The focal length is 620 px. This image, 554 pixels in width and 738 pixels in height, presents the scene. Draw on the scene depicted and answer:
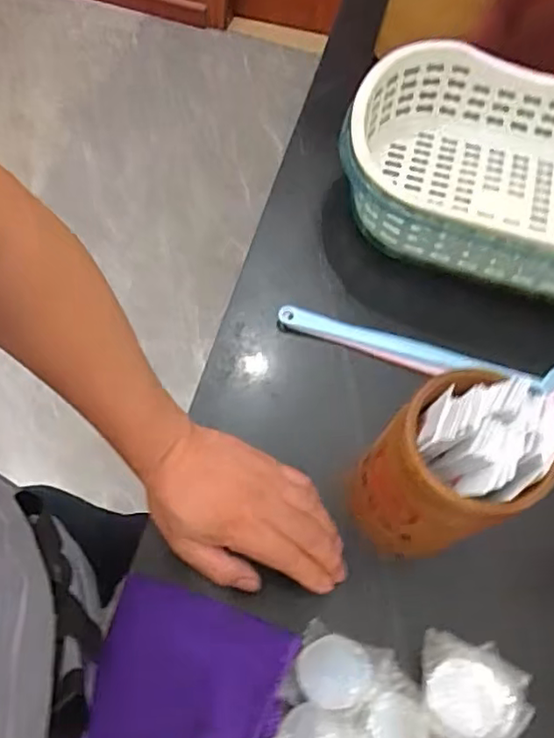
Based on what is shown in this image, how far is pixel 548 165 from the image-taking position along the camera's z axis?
0.739m

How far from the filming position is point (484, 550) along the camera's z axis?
637 millimetres

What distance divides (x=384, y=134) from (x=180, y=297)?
3.477 ft

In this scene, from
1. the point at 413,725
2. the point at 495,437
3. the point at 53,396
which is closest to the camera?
the point at 495,437

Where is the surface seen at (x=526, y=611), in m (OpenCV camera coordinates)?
(0.229, 0.228, 0.605)

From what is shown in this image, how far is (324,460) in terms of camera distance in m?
0.743

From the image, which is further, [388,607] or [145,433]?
[388,607]

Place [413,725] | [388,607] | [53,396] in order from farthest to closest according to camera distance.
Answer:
[53,396], [388,607], [413,725]

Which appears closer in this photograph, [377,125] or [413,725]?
[413,725]

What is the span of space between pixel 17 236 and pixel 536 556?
1.767 feet

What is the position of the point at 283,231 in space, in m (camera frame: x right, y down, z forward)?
(0.003, -0.150, 0.688)

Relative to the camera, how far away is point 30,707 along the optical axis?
321 mm

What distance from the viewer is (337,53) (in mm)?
1118

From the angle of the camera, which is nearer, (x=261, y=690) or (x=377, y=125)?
(x=261, y=690)

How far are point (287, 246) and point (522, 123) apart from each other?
308 millimetres

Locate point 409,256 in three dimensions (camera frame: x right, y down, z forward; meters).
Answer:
(0.133, -0.115, 0.662)

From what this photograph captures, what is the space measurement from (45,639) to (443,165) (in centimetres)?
62.5

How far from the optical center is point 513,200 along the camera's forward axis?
28.25 inches

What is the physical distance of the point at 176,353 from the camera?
1.661 meters

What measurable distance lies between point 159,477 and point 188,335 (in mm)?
1175

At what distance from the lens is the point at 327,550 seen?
492 mm

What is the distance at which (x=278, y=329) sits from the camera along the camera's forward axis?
0.619 meters

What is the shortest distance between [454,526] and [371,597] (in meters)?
0.259
